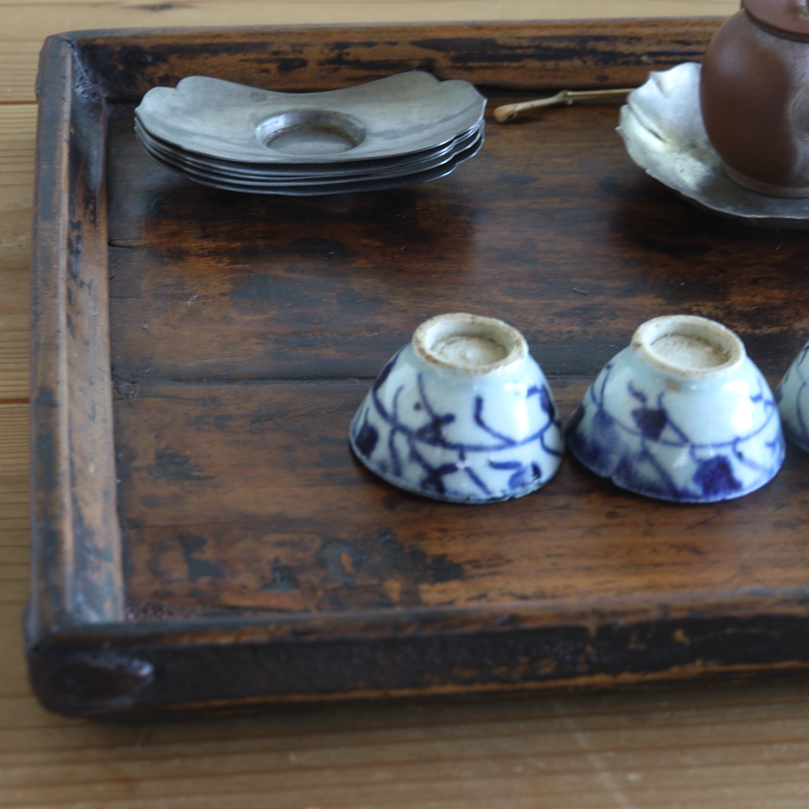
I'm wondering whether the blue and white tea bowl @ 680,416 is less wide than 28 mm.
nope
i need the depth for the blue and white tea bowl @ 680,416
(Unit: millimeters)
404 mm
Can you estimate how long the pewter saucer @ 312,119 is? (Unit: millimeters)
123 mm
depth of the dried twig @ 552,100
(Unit: millimeters)
603 mm
How far is the dried twig @ 552,100 away from the pewter saucer @ 312,119? (Unit: millimeters)
94 mm
